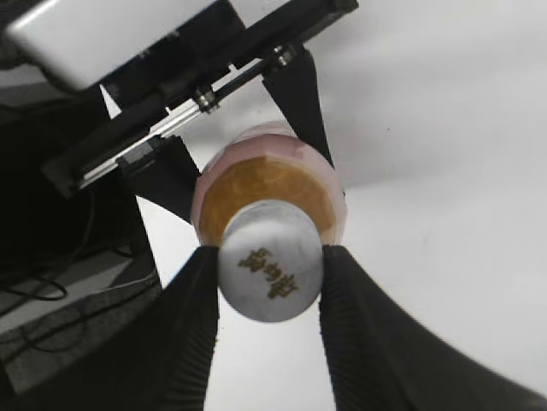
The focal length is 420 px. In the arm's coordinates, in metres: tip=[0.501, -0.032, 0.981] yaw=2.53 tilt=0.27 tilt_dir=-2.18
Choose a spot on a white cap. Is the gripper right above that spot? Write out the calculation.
White cap: at (271, 271)
Going straight down, the gripper lands at: (271, 277)
Gap right in the picture ≈ 0.000 m
Gap up in the picture ≈ 0.009 m
Picture right, in the arm's axes = (cos(yaw), sin(yaw)) = (cos(2.53), sin(2.53)) = (-0.819, 0.574)
Picture up, in the arm's axes = (-sin(yaw), cos(yaw)) = (-0.574, -0.819)
Move = gap right * picture right + gap up * picture up = 0.000 * (-0.819, 0.574) + 0.009 * (-0.574, -0.819) = (-0.005, -0.007) m
Target = tip + move = (0.501, -0.032) + (-0.005, -0.007) = (0.496, -0.039) m
Distance to move = sqrt((-0.005)^2 + (-0.007)^2) = 0.009 m
Lined up (within 0.02 m)? 0.009 < 0.02, so yes
